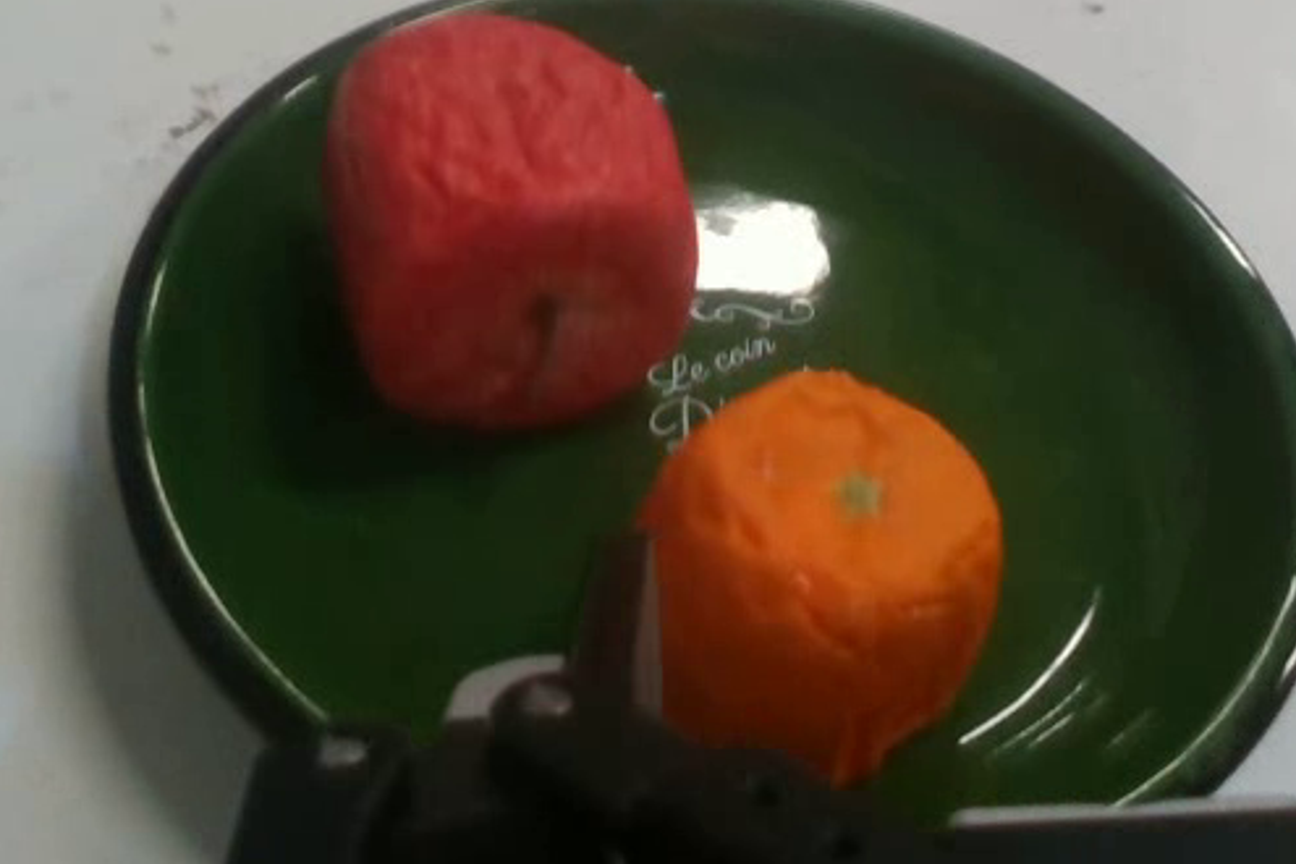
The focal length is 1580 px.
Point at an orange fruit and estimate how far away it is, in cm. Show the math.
Pixel: (823, 564)
Opposite edges: (640, 519), (992, 623)
Size in pixels = sqrt((992 - 640)^2 + (623 - 519)^2) = 367 px
Actual size ≈ 6.1 cm
Distance from the camera = focal length * actual size / size in pixels = 1580 * 6.1 / 367 = 26.3 cm
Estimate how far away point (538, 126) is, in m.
0.283
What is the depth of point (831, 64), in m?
0.377
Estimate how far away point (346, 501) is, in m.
0.295
